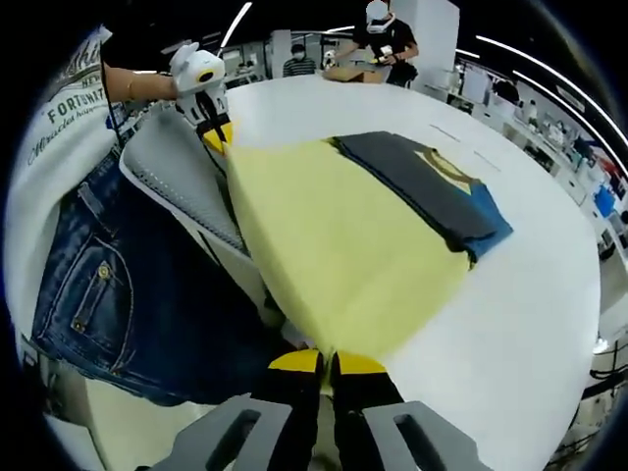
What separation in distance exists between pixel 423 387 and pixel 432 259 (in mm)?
117

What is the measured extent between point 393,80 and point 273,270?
1.737m

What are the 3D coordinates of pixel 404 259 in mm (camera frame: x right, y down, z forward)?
(72, 6, 176)

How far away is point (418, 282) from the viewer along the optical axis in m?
0.165

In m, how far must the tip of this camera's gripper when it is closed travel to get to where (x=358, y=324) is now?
0.015

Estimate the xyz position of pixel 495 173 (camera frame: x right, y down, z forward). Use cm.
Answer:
(41.1, -19.2, 34.9)

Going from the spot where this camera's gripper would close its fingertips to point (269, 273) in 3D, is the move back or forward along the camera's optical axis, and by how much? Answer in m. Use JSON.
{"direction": "forward", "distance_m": 0.025}

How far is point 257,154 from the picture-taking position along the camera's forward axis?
0.848 feet

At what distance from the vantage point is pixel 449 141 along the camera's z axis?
422 millimetres

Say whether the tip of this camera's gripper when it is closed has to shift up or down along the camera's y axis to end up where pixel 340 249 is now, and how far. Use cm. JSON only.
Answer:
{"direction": "up", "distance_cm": 5.8}

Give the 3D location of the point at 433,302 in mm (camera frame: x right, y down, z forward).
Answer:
(94, 43, 159)

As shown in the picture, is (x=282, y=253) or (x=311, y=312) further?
(x=282, y=253)

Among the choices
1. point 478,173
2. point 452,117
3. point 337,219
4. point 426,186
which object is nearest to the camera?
point 337,219

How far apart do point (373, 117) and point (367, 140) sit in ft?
0.730

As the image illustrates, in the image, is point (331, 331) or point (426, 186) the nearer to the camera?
point (331, 331)

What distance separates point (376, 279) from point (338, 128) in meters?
0.399

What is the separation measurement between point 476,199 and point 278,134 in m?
0.408

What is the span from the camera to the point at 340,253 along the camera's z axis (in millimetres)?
173

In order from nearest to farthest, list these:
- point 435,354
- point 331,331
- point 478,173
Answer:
point 331,331 < point 435,354 < point 478,173

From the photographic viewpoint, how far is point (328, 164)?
27.3 cm

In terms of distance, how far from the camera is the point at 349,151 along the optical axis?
0.319m

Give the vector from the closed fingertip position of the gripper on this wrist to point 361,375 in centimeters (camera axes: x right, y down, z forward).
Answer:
(0.5, -0.2, -4.9)

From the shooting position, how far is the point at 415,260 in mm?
177

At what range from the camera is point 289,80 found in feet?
3.452

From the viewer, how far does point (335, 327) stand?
0.418 feet

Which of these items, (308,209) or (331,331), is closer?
(331,331)

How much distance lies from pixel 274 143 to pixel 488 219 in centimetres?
40.2
